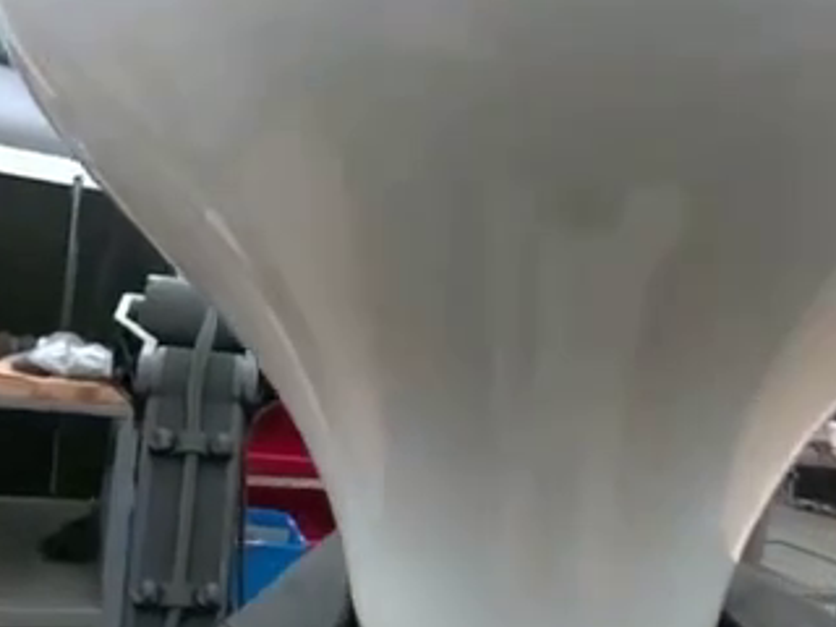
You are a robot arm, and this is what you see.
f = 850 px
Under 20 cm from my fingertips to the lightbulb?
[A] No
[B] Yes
B
